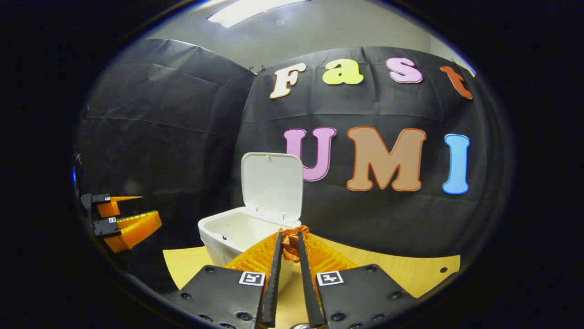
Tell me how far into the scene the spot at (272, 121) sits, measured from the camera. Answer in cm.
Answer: The camera is 93.2 cm from the spot at (272, 121).
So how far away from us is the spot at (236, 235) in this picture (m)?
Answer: Close to 0.377 m.
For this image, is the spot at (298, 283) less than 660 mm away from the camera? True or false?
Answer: True.
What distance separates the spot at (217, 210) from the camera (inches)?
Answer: 45.5 in from the camera.
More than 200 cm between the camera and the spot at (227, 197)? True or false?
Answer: False.
